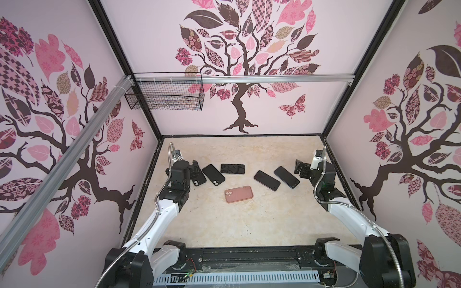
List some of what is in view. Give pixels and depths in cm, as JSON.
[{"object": "purple smartphone black screen", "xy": [270, 182], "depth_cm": 99.7}, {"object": "black phone case horizontal", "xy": [241, 169], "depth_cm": 106.0}, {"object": "black phone", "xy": [280, 172], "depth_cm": 103.6}, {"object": "black base frame", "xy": [262, 260], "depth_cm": 76.1}, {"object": "black wire basket", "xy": [141, 94], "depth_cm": 97.5}, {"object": "aluminium rail left diagonal", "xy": [45, 184], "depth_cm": 49.9}]
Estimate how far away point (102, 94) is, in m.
0.74
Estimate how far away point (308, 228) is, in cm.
84.1
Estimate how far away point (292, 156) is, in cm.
111.7
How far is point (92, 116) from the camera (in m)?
0.68
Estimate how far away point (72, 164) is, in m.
0.56
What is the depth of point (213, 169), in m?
1.06
